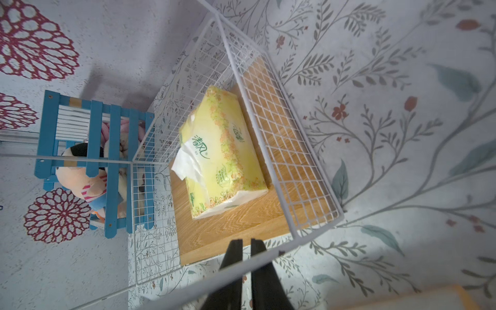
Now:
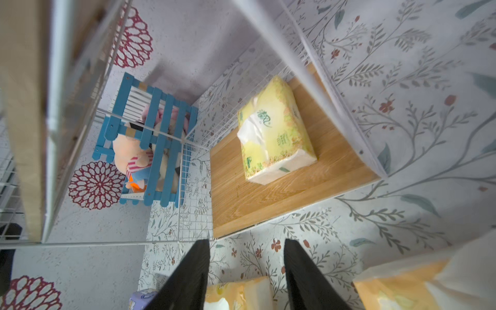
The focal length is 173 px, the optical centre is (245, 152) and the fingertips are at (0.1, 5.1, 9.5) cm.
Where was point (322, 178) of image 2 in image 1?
[275, 212]
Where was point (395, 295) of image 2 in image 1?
out of view
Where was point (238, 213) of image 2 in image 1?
[200, 241]
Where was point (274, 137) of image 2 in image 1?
[213, 173]
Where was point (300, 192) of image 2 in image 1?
[255, 226]
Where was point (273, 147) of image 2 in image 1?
[212, 185]
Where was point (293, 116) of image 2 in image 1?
[232, 142]
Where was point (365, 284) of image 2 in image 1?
out of view
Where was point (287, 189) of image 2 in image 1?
[242, 220]
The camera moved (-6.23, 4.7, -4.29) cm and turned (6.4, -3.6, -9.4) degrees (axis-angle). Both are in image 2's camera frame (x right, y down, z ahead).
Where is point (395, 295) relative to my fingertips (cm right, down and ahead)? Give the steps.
In image 1: out of view, so can't triangulate
Depth ≈ 11.8 cm
Right of the camera ≈ 10.2 cm
Down from the camera ≈ 9.1 cm
Offset = (right, down, depth) − fingertips = (10.2, 9.1, 11.8) − (0.1, 5.1, 9.5) = (10.1, 4.0, 2.3) cm
Would closing now pinch that exact spot? no
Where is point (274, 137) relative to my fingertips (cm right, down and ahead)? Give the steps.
In image 1: (213, 173)
Lens distortion: small
Without the rotation = (213, 173) rotated by (-6.4, 3.6, 9.4) degrees = (219, 188)
Shift in x = 219 − 274 = -55 px
Pixels from centre = 219 − 245 = -26 px
Depth = (focal length × move right − pixels from centre × move ahead) / shift = (173 × (-6.23) − (-26) × (-4.29)) / (-55) = (-1077.79 − 111.54) / (-55) = -1189.33 / (-55) = 21.6 cm
Right of the camera ≈ 3.6 cm
Down from the camera ≈ -1.7 cm
Offset = (right, down, depth) − fingertips = (3.6, -1.7, 21.6) − (0.1, 5.1, 9.5) = (3.5, -6.8, 12.1) cm
Would closing now pinch that exact spot? no
